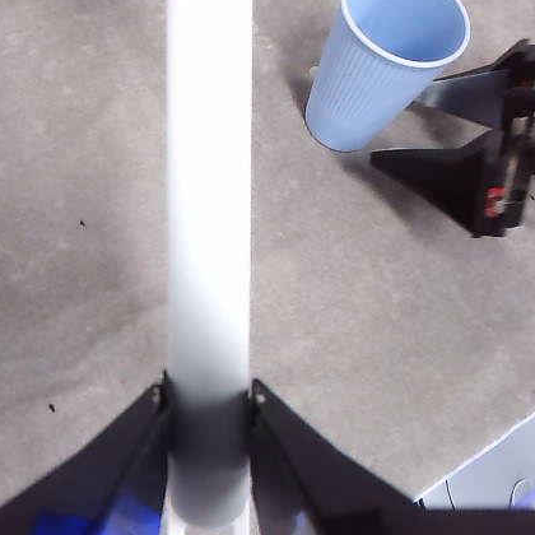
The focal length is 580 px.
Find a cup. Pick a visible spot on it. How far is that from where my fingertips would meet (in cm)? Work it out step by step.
Where the fingertips would meet: pixel (208, 399), depth ~ 13.3 cm
Cup: pixel (382, 65), depth ~ 34.7 cm
Ahead = object depth - fingertip depth = 34.7 - 13.3 = 21.4 cm
Right of the fingertips ~ 10.4 cm
Down from the fingertips ~ -15.7 cm
Distance = sqrt(ahead**2 + right**2 + down**2) = sqrt(21.4**2 + 10.4**2 + (-15.7)**2) = 28.5 cm
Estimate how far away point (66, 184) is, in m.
0.390
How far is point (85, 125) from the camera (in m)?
0.410
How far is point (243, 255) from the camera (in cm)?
11.9
